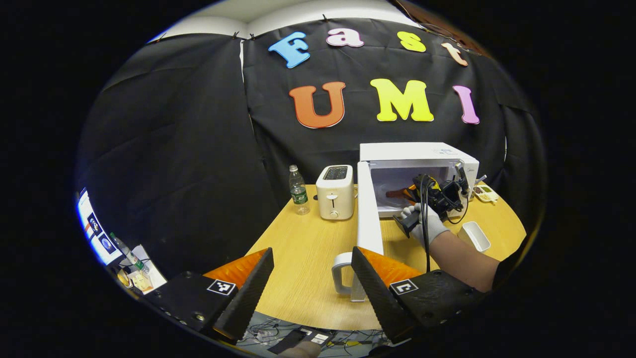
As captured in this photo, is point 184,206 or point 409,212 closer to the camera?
point 409,212

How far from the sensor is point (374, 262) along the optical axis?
0.347 feet

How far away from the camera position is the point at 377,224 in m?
0.18

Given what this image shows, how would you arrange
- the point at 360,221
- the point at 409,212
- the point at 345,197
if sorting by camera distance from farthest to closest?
the point at 345,197
the point at 409,212
the point at 360,221

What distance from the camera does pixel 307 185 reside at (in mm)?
893

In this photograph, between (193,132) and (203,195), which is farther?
(203,195)

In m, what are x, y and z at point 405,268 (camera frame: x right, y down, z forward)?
(0.065, 0.074, 0.088)

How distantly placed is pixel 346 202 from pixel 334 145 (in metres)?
0.44

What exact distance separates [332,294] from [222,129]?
873mm

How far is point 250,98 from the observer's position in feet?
2.40

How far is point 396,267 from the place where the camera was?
9.2cm

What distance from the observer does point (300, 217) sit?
1.994 ft

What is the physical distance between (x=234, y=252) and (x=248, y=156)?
65.4cm

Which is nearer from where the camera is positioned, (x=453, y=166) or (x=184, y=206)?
(x=453, y=166)

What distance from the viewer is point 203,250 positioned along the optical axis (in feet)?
2.03

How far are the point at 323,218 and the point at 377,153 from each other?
0.33 meters

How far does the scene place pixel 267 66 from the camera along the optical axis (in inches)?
26.59

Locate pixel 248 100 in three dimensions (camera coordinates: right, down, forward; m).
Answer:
(-0.393, -0.524, 0.734)

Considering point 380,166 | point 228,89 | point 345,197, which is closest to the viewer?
point 380,166

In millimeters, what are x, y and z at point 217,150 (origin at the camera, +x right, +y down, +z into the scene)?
(-494, -173, 661)

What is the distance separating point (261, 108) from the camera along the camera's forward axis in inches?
30.27

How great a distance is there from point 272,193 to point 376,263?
926mm

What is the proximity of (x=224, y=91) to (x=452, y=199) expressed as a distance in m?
1.05
